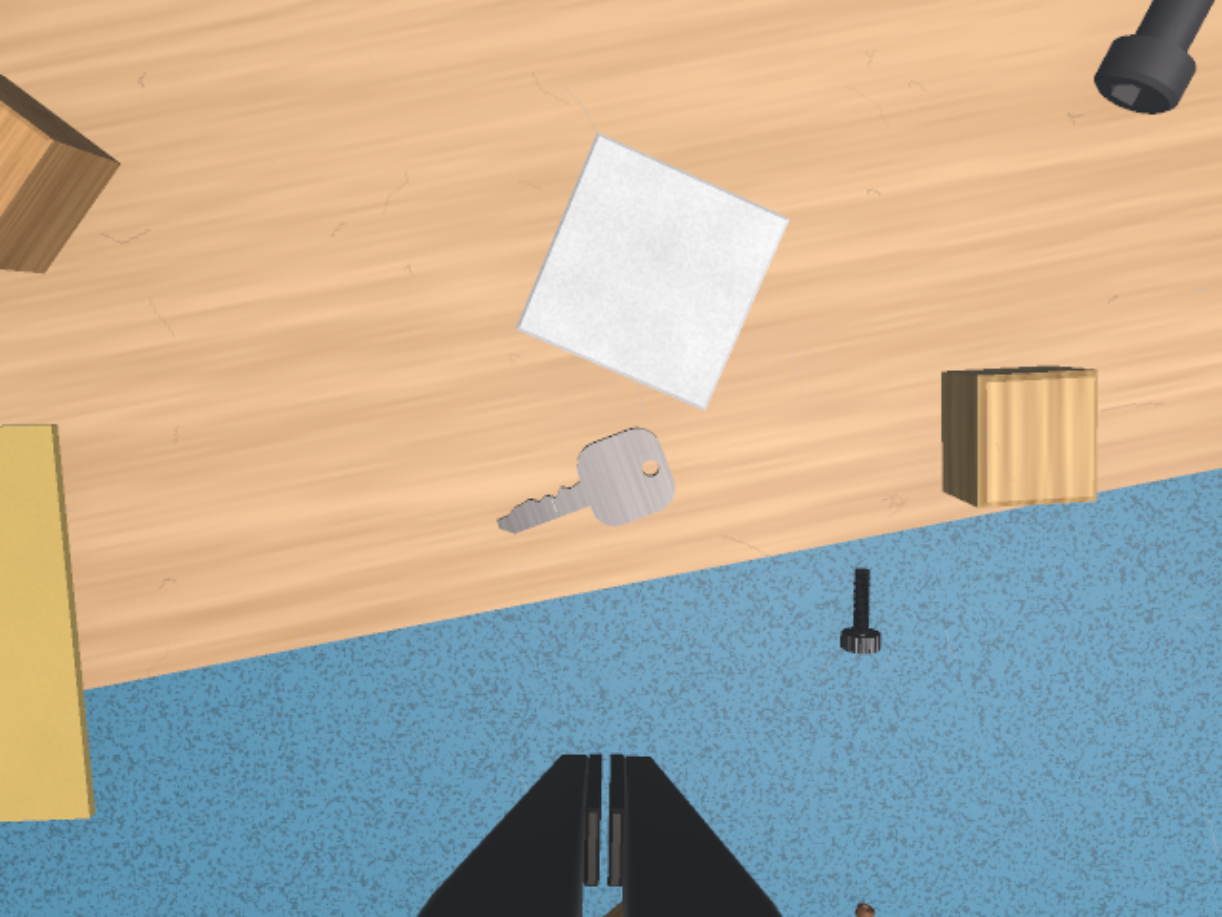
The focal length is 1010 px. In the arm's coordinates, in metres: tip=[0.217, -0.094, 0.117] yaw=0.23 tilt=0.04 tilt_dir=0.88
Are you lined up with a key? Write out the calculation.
Key: pixel (606, 484)
Spot straight below the gripper: (597, 594)
Gap right in the image ≈ 0.002 m
Gap up in the image ≈ 0.028 m
Image right, in the arm's axes = (cos(yaw), sin(yaw)) = (cos(0.23), sin(0.23)) = (0.974, 0.228)
Image up, in the arm's axes = (-sin(yaw), cos(yaw)) = (-0.228, 0.974)
Move = gap right * image right + gap up * image up = 0.002 * (0.974, 0.228) + 0.028 * (-0.228, 0.974) = (-0.004, 0.028) m
New position = tip + move = (0.217, -0.094) + (-0.004, 0.028) = (0.213, -0.066) m
Distance to move = sqrt((-0.004)^2 + 0.028^2) = 0.028 m
Lined up (within 0.02 m)? 0.028 >= 0.02, so no
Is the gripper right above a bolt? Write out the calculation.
Bolt: pixel (860, 629)
Spot straight below the gripper: (597, 594)
Gap right in the image ≈ 0.063 m
Gap up in the image ≈ -0.006 m
Image right, in the arm's axes = (cos(yaw), sin(yaw)) = (cos(0.23), sin(0.23)) = (0.974, 0.228)
Image up, in the arm's axes = (-sin(yaw), cos(yaw)) = (-0.228, 0.974)
Move = gap right * image right + gap up * image up = 0.063 * (0.974, 0.228) + (-0.006) * (-0.228, 0.974) = (0.063, 0.009) m
New position = tip + move = (0.217, -0.094) + (0.063, 0.009) = (0.280, -0.085) m
Distance to move = sqrt(0.063^2 + 0.009^2) = 0.064 m
Lined up (within 0.02 m)? 0.064 >= 0.02, so no
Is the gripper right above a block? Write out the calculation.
Block: pixel (652, 272)
Spot straight below the gripper: (597, 594)
Gap right in the image ≈ 0.009 m
Gap up in the image ≈ 0.076 m
Image right, in the arm's axes = (cos(yaw), sin(yaw)) = (cos(0.23), sin(0.23)) = (0.974, 0.228)
Image up, in the arm's axes = (-sin(yaw), cos(yaw)) = (-0.228, 0.974)
Move = gap right * image right + gap up * image up = 0.009 * (0.974, 0.228) + 0.076 * (-0.228, 0.974) = (-0.009, 0.076) m
New position = tip + move = (0.217, -0.094) + (-0.009, 0.076) = (0.208, -0.018) m
Distance to move = sqrt((-0.009)^2 + 0.076^2) = 0.077 m
Lined up (within 0.02 m)? 0.077 >= 0.02, so no
